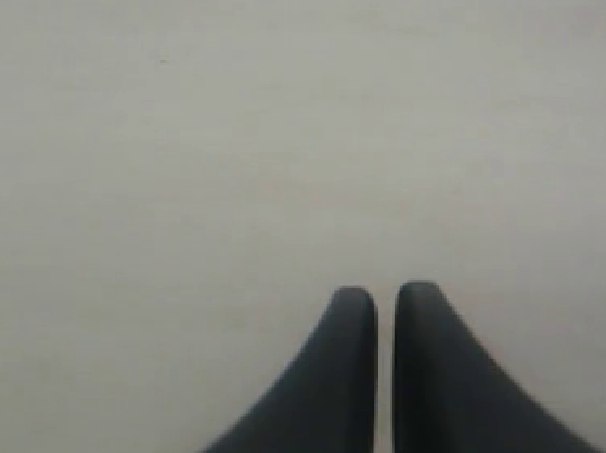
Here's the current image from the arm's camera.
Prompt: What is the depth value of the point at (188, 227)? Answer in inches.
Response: 16.0 in

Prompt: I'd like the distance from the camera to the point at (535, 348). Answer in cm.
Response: 33.0 cm

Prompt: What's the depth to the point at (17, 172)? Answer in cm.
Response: 45.4 cm

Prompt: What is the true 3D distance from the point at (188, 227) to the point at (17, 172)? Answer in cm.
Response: 11.3 cm

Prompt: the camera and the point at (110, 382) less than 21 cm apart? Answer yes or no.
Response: no

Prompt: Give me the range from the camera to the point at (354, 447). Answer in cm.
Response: 7.5 cm

